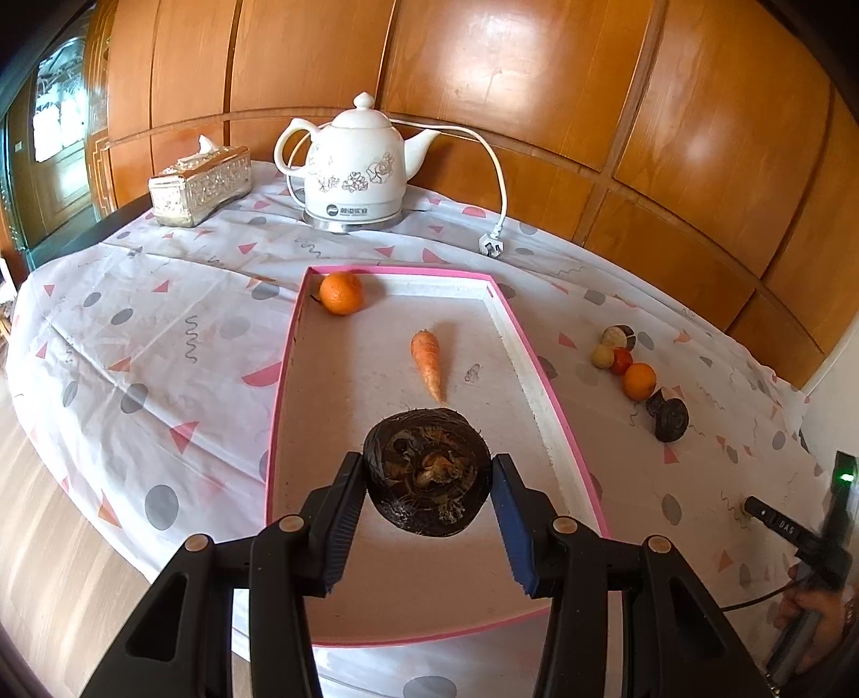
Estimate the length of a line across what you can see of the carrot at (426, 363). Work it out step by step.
Actual span ≈ 5.2 cm
Opposite edges: (423, 329), (429, 394)
Apparent span = √((429 − 423)² + (394 − 329)²) = 65 px
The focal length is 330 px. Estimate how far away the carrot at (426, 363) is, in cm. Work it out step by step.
Distance = focal length × actual span / apparent span = 330 × 5.2 / 65 = 26.4 cm
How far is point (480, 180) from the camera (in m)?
0.460
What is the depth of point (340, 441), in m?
0.206
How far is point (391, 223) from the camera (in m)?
0.442
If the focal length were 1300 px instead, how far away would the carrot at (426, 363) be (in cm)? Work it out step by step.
Distance = focal length × actual span / apparent span = 1300 × 5.2 / 65 = 104.0 cm
